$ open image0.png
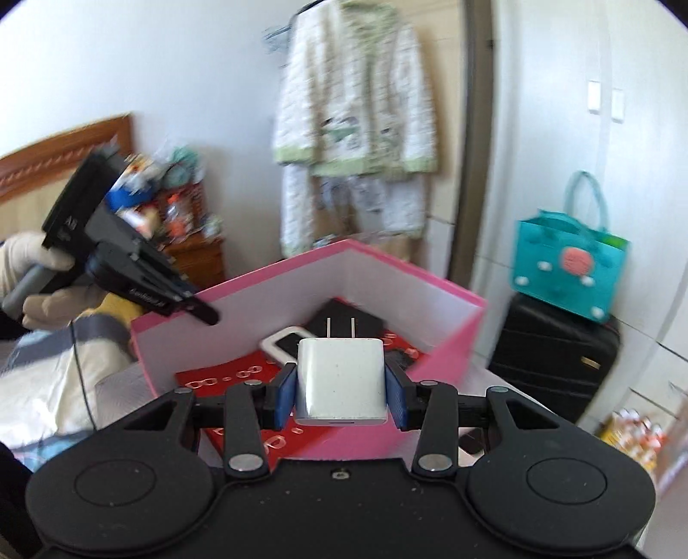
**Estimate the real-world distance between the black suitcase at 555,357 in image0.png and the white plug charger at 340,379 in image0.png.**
approximately 80.6 cm

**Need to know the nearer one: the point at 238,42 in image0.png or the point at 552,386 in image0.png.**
the point at 552,386 in image0.png

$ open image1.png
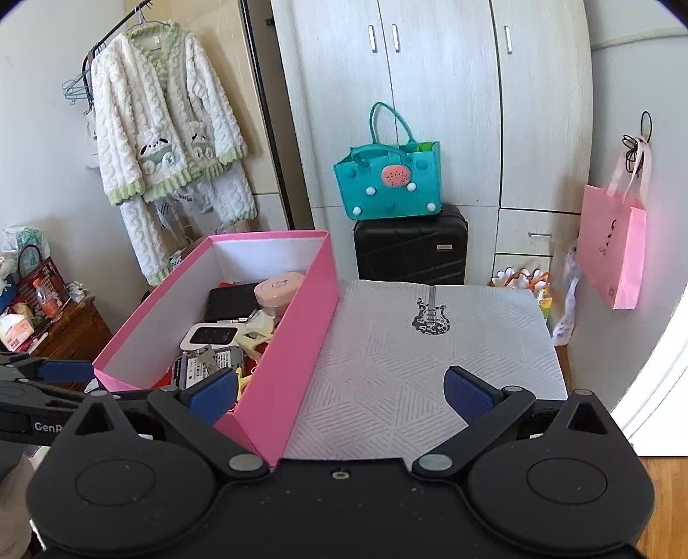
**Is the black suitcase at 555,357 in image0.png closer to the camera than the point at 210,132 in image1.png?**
yes

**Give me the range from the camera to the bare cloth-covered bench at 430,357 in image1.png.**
approximately 36.8 cm

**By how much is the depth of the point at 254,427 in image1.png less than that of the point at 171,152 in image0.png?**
88.5 cm

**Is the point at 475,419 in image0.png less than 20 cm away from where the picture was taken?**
yes

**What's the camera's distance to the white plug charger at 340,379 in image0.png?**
approximately 12.9 cm

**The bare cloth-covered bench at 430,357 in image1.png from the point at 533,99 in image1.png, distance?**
approximately 95.1 cm

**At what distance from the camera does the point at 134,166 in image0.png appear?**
approximately 98.7 cm

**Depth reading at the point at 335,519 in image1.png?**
approximately 4.4 cm

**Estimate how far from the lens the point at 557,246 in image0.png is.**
approximately 64.1 cm

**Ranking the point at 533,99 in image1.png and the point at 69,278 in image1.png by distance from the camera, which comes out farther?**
the point at 69,278 in image1.png

